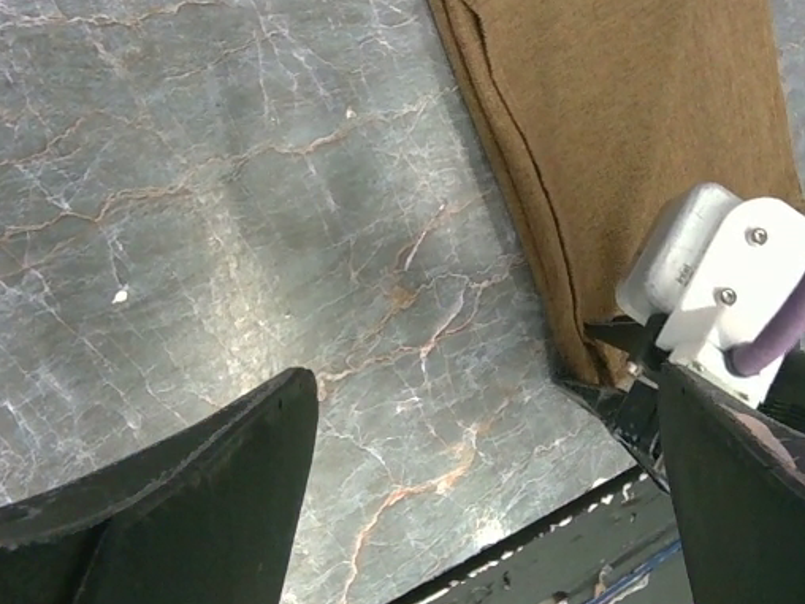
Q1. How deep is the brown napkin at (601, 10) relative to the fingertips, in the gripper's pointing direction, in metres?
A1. Still 0.246 m.

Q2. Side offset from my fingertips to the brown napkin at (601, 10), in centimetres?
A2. For the brown napkin at (601, 10): 5.8 cm to the right.

